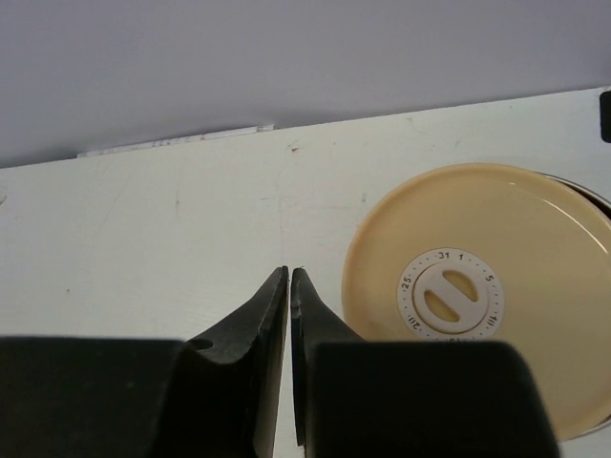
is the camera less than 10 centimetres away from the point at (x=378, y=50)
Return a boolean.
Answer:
false
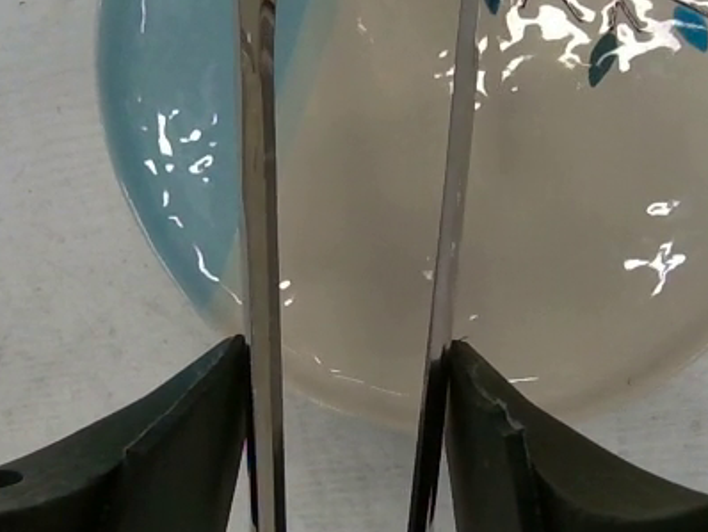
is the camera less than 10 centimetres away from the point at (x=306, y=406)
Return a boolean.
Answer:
false
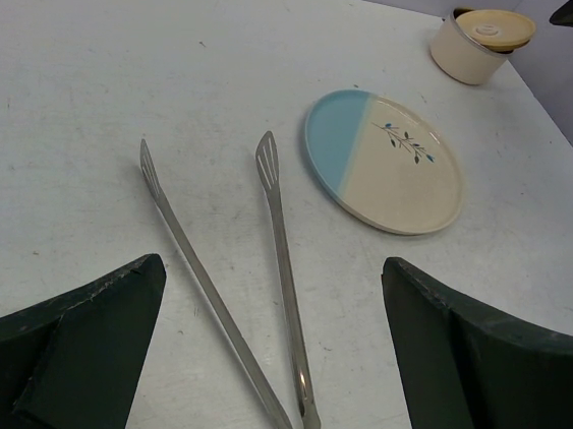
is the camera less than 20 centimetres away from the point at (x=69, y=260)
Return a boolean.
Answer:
false
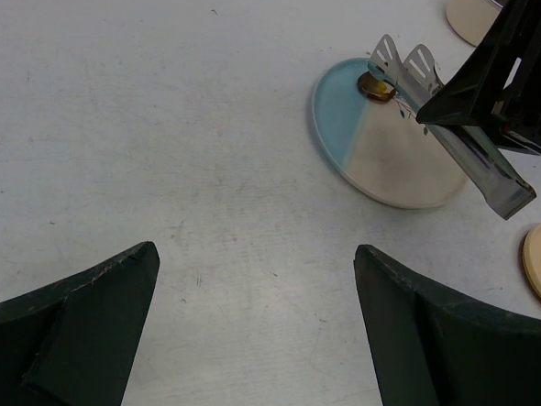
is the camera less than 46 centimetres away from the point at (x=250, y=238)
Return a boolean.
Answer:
true
